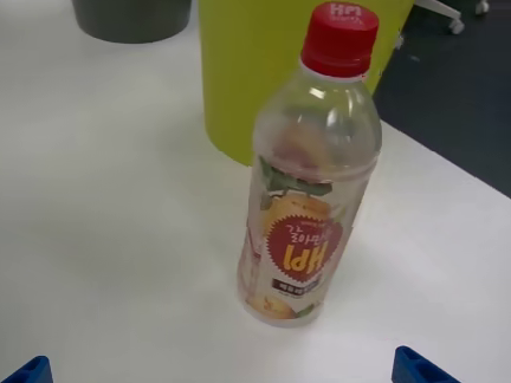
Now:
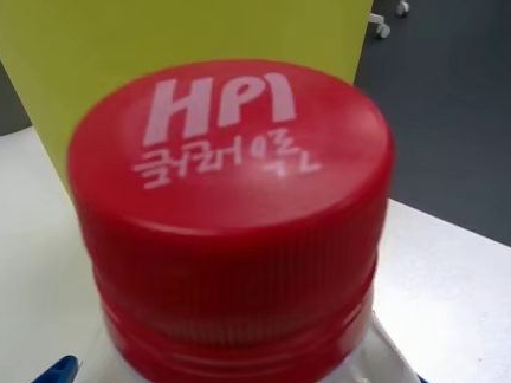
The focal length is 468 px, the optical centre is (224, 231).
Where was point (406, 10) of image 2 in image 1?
[485, 10]
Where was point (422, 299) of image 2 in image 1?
[411, 194]
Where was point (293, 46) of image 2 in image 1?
hidden
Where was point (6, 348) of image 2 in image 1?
[145, 168]
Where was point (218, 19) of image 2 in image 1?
out of view
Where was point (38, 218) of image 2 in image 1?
[164, 101]
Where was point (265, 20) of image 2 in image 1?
out of view
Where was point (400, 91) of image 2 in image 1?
[457, 88]
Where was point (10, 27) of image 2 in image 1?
out of view
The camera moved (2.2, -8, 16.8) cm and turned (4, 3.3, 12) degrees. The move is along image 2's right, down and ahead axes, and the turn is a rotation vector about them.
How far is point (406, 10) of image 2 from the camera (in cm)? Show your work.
Match in image 1: (485, 10)
Lens distortion: small
Without the rotation = (485, 10) rotated by (-4, -3.3, -12) degrees = (398, 10)
Parallax in x = 398 - 406 = -8 px, too small to triangulate
Depth ≈ 269.0 cm
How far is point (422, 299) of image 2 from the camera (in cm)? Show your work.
Match in image 1: (411, 194)
Lens distortion: small
Without the rotation = (411, 194) rotated by (-4, -3.3, -12) degrees = (372, 193)
Parallax in y = 193 - 299 = -106 px
Pixels from centre = 193 - 231 = -38 px
Depth = (focal length * move down - pixels from centre * move ahead) / parallax = (468 * (-8) - (-38) * 16.8) / (-106) = (-3744 - (-638.4)) / (-106) = -3105.6 / (-106) = 29.3 cm
